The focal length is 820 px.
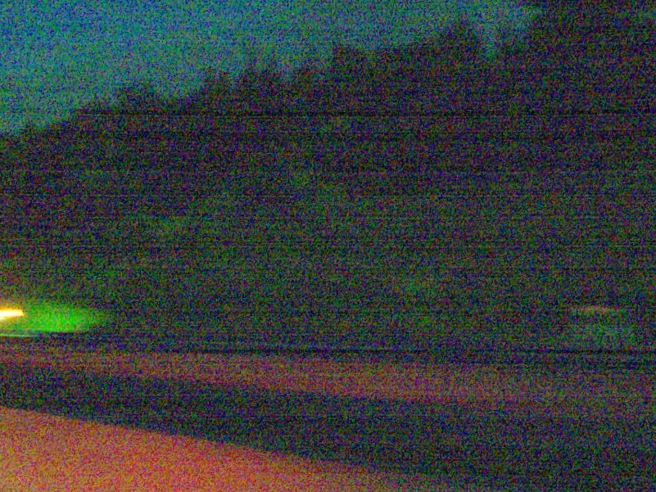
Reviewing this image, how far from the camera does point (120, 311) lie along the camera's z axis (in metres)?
43.3

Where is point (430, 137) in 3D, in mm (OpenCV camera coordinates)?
(7976, -8161, 63811)

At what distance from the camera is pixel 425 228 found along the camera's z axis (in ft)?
123

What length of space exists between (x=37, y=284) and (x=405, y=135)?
29.5 m

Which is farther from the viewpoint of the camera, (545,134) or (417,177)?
(417,177)

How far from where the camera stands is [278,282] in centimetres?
3829

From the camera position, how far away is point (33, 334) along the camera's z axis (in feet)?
75.2

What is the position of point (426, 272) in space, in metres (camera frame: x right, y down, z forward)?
(4.05, 1.04, 33.34)

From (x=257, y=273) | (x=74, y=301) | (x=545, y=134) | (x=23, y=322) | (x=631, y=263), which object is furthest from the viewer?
(x=545, y=134)

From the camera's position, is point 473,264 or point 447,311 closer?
point 447,311

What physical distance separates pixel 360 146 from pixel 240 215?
22.9m

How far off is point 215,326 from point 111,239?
23.6 meters

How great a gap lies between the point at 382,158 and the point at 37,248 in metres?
27.9

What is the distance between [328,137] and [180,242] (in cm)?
2119

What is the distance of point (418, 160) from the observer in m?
68.4

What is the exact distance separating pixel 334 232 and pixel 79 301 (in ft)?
54.7

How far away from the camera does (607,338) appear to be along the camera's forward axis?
21.0 m

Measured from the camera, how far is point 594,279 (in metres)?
27.2

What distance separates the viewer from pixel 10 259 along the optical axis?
65.5 m

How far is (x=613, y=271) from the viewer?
2745cm

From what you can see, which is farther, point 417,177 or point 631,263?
point 417,177

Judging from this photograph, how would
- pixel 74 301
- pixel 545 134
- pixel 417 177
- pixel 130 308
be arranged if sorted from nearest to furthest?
pixel 130 308
pixel 74 301
pixel 545 134
pixel 417 177

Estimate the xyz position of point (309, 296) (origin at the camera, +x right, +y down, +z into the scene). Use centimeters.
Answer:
(-76, 210, 3453)
